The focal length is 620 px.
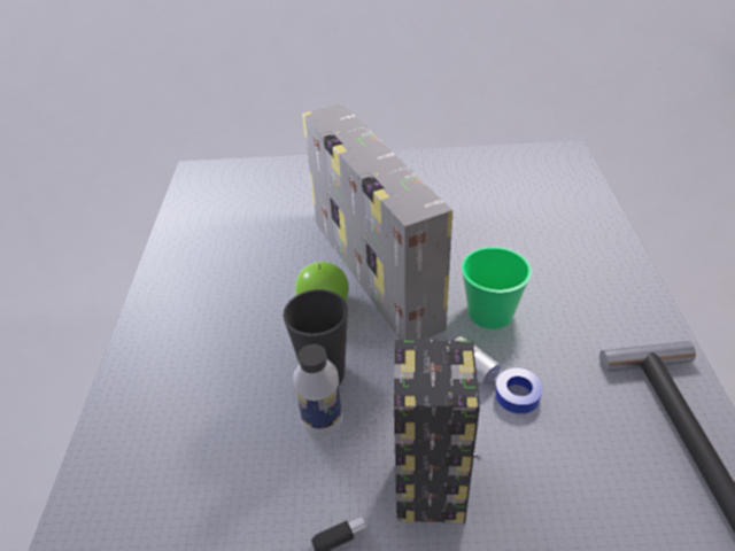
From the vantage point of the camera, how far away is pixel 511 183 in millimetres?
1088

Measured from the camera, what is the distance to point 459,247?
963mm

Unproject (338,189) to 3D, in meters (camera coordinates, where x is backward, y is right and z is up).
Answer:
(-0.855, -0.040, 0.118)

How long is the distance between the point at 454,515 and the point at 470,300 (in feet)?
0.94

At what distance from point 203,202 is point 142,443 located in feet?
1.60

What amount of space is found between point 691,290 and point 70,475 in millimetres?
1708

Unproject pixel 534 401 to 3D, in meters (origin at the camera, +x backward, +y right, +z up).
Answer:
(-0.720, 0.194, -0.146)

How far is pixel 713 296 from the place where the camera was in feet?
5.87

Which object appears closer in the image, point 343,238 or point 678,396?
point 678,396

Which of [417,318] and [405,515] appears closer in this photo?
[405,515]

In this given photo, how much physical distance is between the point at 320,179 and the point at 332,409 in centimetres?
36.6

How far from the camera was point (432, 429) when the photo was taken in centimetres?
52.6

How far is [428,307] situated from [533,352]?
14.9 cm

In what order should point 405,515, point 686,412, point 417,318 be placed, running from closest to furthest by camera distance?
point 405,515 < point 686,412 < point 417,318

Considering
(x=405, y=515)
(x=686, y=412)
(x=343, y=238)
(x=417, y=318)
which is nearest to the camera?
(x=405, y=515)

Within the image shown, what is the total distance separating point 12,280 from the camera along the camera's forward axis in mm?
1985

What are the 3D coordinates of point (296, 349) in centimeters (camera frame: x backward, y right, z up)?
(-72.1, -8.2, -8.6)

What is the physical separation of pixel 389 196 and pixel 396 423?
0.973 feet

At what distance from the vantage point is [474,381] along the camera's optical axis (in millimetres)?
521

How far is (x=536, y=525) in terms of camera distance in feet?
2.06

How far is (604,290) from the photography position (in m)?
0.88

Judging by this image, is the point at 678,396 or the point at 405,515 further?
the point at 678,396

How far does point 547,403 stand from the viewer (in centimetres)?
73.9
